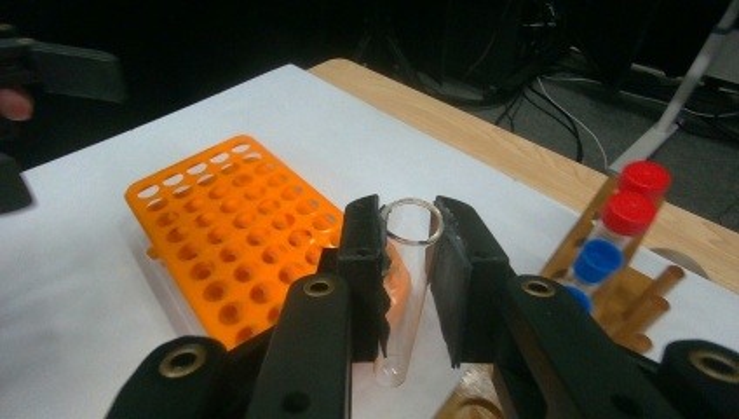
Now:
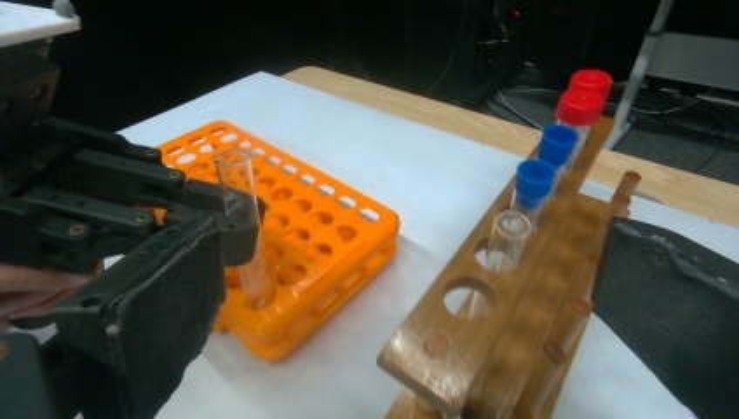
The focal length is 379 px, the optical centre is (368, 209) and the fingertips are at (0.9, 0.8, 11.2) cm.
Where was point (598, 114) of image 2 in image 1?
[647, 226]
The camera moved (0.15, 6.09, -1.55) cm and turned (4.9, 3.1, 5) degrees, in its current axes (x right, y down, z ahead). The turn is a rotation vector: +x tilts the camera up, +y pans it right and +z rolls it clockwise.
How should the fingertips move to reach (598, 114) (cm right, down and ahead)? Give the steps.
Match in image 1: (647, 226)
Lens distortion: small
Corrected for the turn = (647, 226) rotated by (-4.9, -3.1, -5) degrees = (620, 235)
Parallax in y = 235 - 114 = 121 px
Pixels from centre = 235 - 209 = 26 px
Depth = (focal length * move down - pixels from centre * move ahead) / parallax = (379 * 6.09 - 26 * (-1.55)) / 121 = (2308.11 - (-40.3)) / 121 = 2348.41 / 121 = 19.4 cm
Right of the camera = (x - centre x) * depth / focal length = (598 - 368) * 19.4 / 379 = 11.8 cm
Down from the camera = (y - centre y) * depth / focal length = (114 - 209) * 19.4 / 379 = -4.9 cm
From the fingertips = (right, down, depth) - fingertips = (11.8, -4.9, 19.4) - (0.9, 0.8, 11.2) = (10.9, -5.7, 8.2) cm
Between the fingers? no
